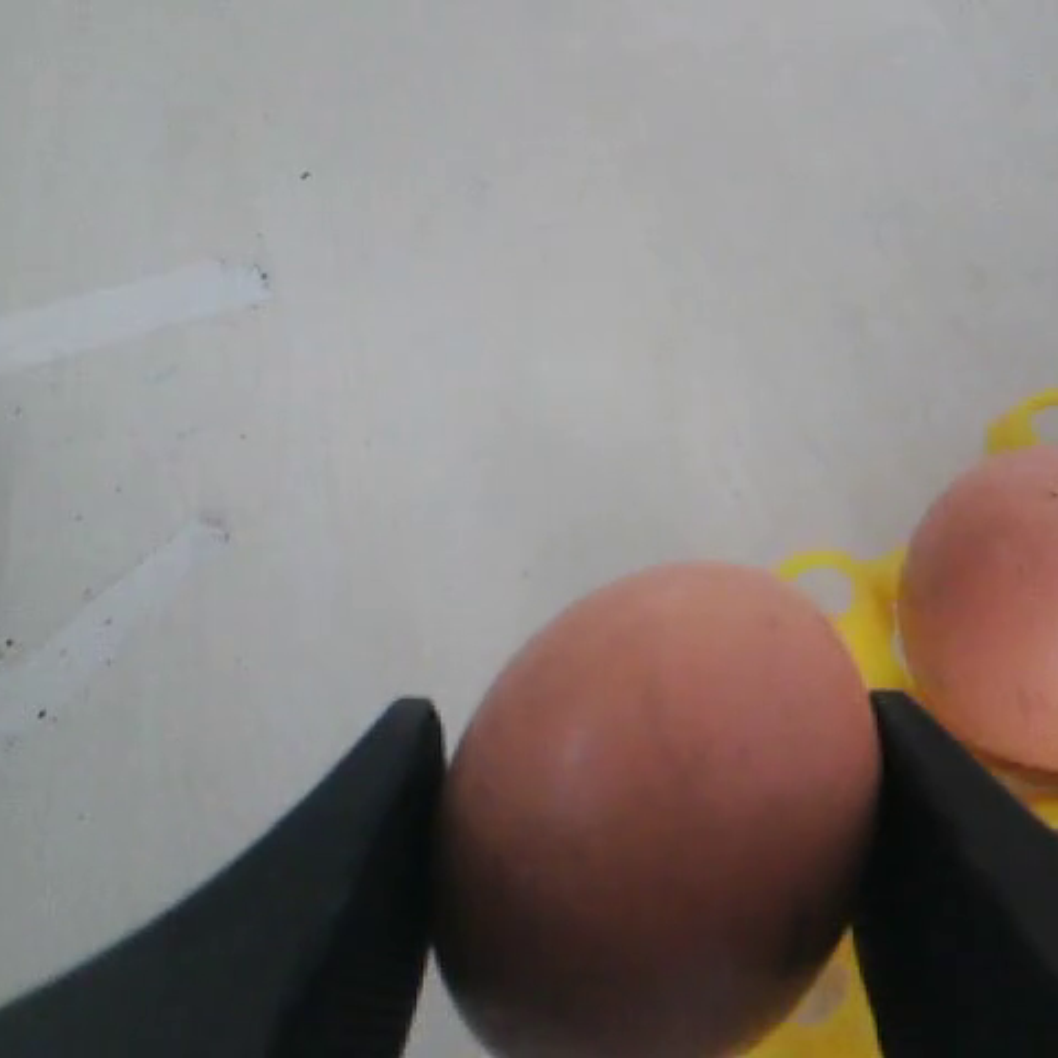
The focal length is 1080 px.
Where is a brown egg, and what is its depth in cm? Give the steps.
Pixel: (660, 803)
Endpoints: (441, 811), (873, 811)
Span in the image = 873 − 441 = 432 px
Real span ≈ 3.9 cm
Distance = focal length × real span / span in the image = 1080 × 3.9 / 432 = 9.8 cm
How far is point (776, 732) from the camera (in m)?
0.095
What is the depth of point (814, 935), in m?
0.095
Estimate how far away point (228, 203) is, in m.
0.299
